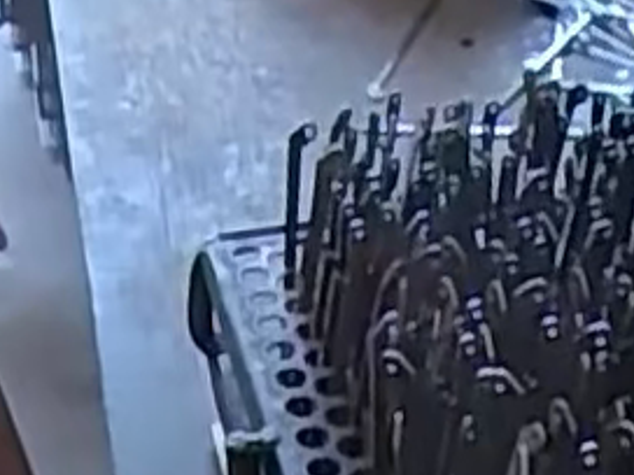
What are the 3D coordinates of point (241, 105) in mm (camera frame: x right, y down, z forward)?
(-32, -56, 653)

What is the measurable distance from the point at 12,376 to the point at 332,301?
2.798ft

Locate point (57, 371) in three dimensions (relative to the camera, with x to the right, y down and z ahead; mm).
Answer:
(-203, 105, 1184)

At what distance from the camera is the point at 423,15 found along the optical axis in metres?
0.72

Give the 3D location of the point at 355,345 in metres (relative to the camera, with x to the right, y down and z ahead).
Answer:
(0.009, 0.026, 0.373)

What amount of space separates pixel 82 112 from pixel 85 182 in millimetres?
66

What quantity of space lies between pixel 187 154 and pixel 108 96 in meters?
0.07

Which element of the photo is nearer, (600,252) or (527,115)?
(600,252)

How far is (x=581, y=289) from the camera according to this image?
0.33 meters

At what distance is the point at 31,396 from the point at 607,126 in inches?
33.37

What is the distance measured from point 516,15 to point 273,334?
35.6 cm

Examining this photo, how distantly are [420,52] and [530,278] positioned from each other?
0.37 m

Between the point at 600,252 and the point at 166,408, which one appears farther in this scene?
the point at 166,408

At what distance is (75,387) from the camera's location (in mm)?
1188

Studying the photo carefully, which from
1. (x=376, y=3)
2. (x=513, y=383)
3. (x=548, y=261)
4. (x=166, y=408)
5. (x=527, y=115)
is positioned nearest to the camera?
(x=513, y=383)

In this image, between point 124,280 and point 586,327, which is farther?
point 124,280

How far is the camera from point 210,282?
430mm

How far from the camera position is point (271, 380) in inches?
14.97

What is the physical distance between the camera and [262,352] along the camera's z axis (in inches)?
15.31

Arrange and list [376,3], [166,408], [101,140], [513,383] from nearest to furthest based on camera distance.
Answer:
[513,383], [166,408], [101,140], [376,3]

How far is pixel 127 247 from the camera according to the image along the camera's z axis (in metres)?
0.55

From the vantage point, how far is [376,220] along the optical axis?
370mm

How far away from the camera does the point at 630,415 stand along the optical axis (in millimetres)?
296
